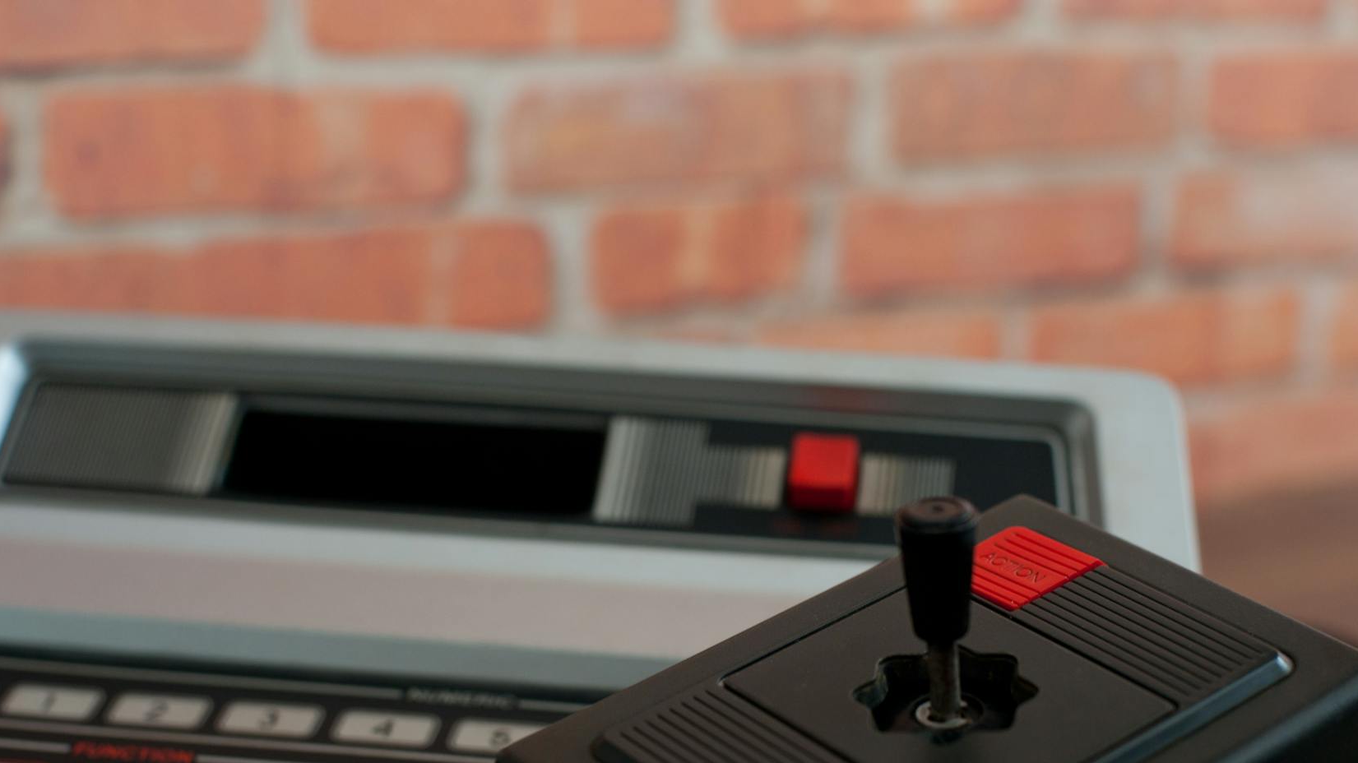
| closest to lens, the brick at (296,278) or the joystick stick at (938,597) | The joystick stick. |
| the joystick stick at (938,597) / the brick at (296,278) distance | 16.3 in. |
